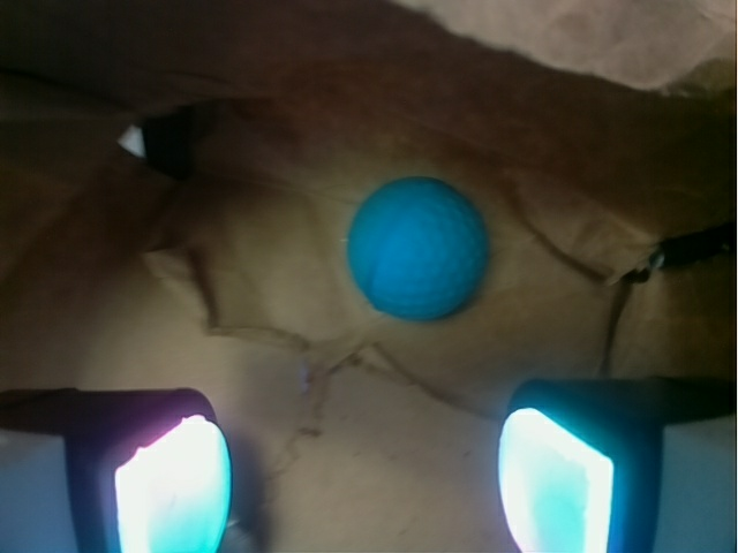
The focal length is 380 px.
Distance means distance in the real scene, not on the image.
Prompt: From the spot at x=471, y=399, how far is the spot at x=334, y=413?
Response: about 4.3 centimetres

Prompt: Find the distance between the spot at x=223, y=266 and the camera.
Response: about 12.6 centimetres

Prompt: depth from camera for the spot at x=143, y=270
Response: about 12.6 centimetres

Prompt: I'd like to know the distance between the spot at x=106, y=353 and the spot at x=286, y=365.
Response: about 6.0 centimetres

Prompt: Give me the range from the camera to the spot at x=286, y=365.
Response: about 12.2 centimetres

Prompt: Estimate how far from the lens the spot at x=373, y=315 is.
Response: about 12.3 centimetres

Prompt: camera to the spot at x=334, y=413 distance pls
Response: about 11.9 centimetres

